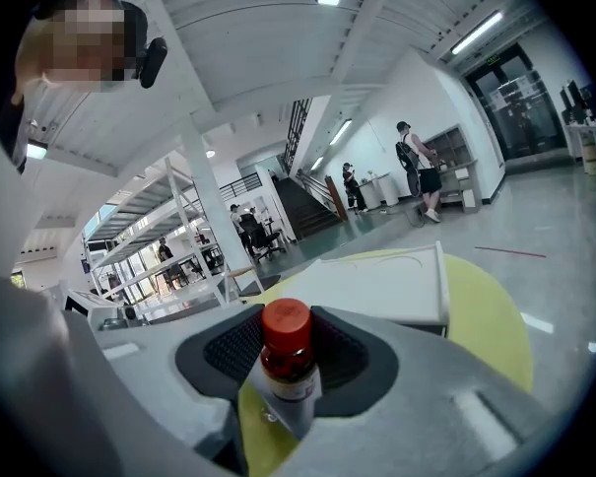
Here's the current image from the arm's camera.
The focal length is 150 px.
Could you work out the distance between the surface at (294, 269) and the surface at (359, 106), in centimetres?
Around 410.2 cm.
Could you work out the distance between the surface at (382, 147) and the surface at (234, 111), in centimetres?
Around 322.3 cm.
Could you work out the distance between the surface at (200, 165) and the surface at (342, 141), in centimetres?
Around 423.7 cm.
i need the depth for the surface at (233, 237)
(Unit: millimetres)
Around 1799 mm.
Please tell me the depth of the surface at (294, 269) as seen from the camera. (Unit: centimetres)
Around 199.1 cm.
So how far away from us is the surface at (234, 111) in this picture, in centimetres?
Around 160.5 cm.
